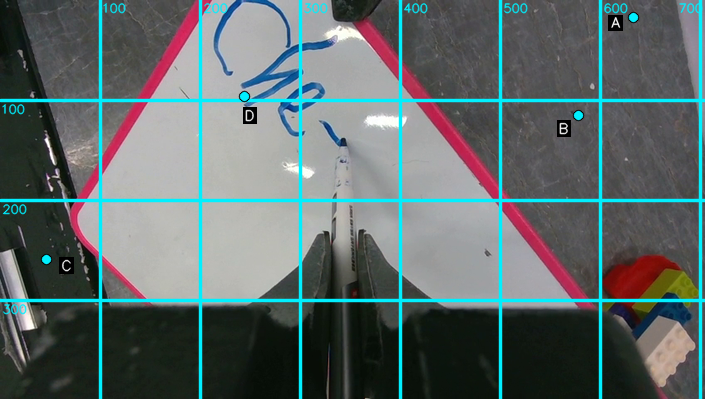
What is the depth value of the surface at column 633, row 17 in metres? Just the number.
0.432
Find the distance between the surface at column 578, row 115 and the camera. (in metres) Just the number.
0.415
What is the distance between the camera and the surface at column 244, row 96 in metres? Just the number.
0.183
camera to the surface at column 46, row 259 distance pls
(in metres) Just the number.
0.303
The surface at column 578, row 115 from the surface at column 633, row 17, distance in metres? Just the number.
0.146
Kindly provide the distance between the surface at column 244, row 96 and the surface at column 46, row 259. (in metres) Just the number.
0.259
